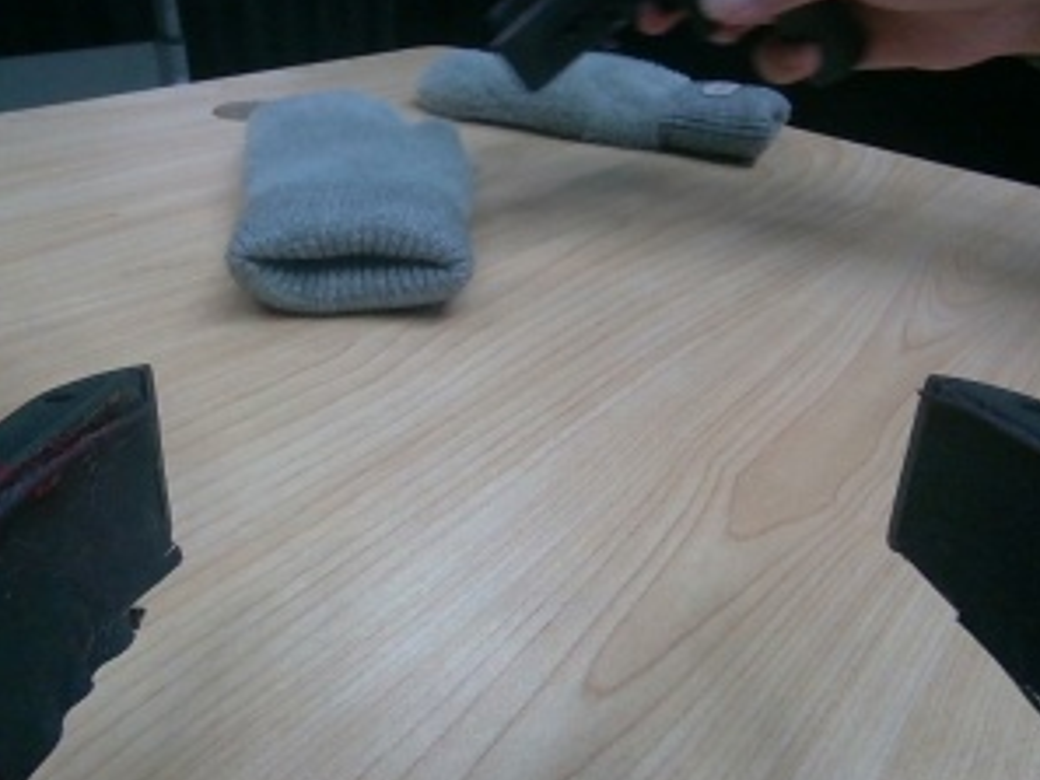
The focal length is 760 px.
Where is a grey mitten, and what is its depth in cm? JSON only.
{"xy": [358, 180], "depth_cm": 27.8}
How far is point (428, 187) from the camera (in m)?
0.281
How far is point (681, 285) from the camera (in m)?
0.294
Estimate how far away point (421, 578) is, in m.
0.168
